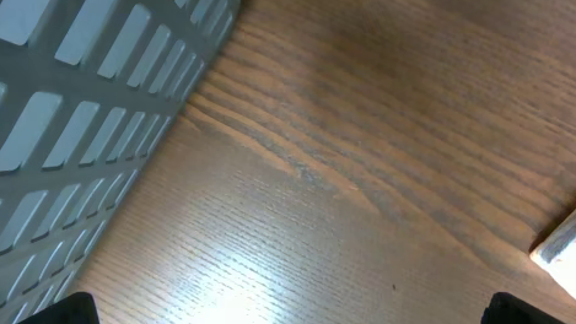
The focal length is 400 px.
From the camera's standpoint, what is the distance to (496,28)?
0.872 ft

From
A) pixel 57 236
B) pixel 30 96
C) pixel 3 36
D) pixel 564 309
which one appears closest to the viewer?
pixel 3 36

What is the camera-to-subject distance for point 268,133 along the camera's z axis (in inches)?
10.87

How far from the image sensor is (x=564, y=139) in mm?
261

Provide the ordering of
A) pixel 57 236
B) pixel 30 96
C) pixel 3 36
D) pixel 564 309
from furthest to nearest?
pixel 564 309, pixel 57 236, pixel 30 96, pixel 3 36

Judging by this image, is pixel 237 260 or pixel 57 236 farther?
pixel 237 260

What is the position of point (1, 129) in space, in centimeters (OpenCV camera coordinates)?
(-8.3, -0.9, 11.5)

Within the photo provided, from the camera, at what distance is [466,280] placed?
0.869 feet

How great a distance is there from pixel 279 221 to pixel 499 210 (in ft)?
0.483

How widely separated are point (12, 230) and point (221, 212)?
138 mm

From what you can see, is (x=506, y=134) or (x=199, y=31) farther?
(x=506, y=134)

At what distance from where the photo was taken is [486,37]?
266mm

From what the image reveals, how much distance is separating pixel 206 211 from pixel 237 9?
0.138 metres

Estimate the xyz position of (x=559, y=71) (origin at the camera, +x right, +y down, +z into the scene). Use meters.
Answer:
(0.178, -0.059, 0.262)

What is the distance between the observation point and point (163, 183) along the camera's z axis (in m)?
0.281

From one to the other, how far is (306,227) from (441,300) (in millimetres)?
103

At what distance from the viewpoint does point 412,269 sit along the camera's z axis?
0.878ft

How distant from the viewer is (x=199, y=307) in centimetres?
27.8

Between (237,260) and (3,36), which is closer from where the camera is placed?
(3,36)

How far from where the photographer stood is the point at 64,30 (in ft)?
0.376

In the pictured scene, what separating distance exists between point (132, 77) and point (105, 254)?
0.535ft

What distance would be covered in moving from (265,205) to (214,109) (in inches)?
2.98

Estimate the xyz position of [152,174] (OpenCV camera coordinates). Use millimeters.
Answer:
(-96, 9, 282)
